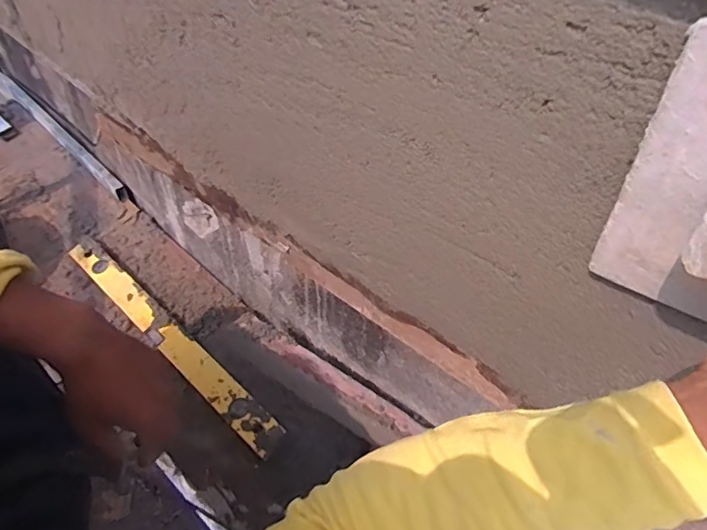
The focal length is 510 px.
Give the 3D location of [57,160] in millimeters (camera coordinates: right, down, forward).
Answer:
(-703, -249, 1219)

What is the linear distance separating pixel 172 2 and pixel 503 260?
1.334 ft

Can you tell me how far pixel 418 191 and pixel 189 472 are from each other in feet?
1.88

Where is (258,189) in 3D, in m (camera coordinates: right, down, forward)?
(-0.112, -0.089, 0.609)

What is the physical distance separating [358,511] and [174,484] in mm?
527

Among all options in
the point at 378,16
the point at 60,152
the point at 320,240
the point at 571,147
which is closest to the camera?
the point at 571,147

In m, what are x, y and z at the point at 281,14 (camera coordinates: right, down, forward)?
(-0.059, -0.205, 0.419)

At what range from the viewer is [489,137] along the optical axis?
0.36 m

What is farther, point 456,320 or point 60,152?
point 60,152

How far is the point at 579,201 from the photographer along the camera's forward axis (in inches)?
13.43

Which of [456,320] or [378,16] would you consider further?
[456,320]

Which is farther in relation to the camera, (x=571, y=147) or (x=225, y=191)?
(x=225, y=191)

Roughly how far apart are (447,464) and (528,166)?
202 mm

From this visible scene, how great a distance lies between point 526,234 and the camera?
1.260 ft

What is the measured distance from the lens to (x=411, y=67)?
36.9 centimetres

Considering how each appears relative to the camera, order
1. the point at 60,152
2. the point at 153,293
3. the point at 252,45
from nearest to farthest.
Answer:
the point at 252,45 → the point at 153,293 → the point at 60,152

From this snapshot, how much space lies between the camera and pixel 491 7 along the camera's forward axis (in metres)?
0.31

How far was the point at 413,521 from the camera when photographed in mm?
290

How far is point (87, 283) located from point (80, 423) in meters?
0.63

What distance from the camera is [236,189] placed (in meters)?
0.65

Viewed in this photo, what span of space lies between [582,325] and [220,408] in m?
0.57

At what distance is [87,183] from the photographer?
118.1 cm

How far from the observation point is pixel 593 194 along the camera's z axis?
332mm
